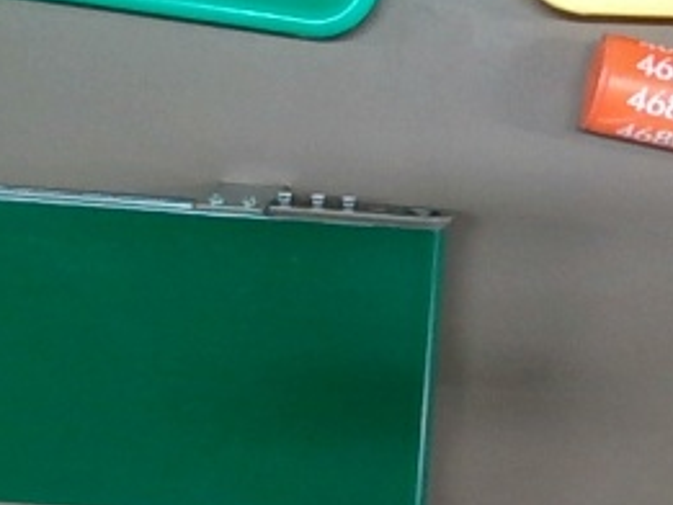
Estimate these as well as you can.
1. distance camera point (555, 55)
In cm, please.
approx. 48.5 centimeters
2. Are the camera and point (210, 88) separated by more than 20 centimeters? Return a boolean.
true
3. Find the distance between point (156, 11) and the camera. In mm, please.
approx. 483 millimeters
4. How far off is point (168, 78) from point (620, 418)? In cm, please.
approx. 29.3 centimeters
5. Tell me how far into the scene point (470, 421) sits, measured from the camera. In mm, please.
approx. 531 millimeters
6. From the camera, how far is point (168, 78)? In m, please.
approx. 0.512 meters
